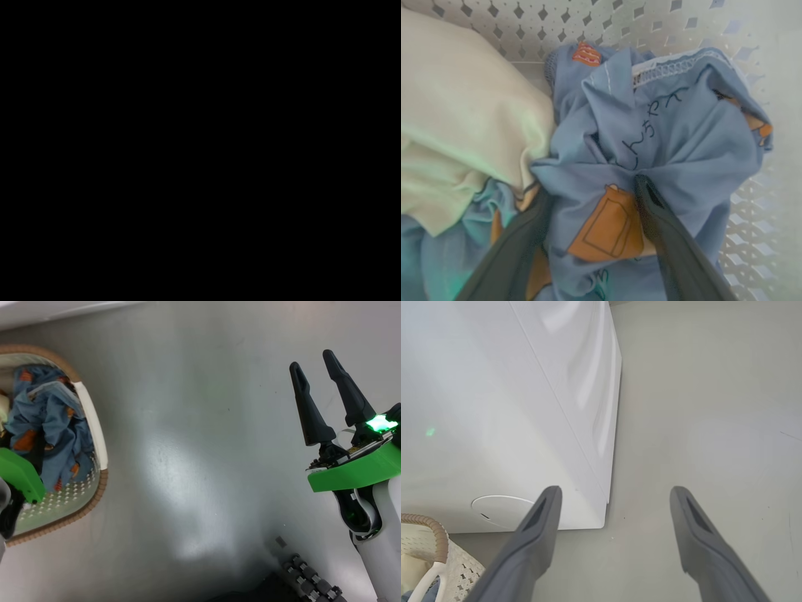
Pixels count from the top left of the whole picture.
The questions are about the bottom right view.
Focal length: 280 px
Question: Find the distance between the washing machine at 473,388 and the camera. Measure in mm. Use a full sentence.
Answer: The camera sees the washing machine at 473,388 at a depth of 169 mm.

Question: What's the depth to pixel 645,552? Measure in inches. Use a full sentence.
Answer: Pixel 645,552 sits 13.5 in from the camera.

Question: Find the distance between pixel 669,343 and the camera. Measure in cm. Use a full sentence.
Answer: The estimated depth of pixel 669,343 from the camera is 59.5 cm.

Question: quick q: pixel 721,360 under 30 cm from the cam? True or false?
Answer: False.

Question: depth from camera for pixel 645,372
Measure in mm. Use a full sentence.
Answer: The camera sees pixel 645,372 at a depth of 556 mm.

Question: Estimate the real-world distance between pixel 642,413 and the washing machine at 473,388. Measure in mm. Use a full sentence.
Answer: The distance separating pixel 642,413 and the washing machine at 473,388 is roughly 357 mm.

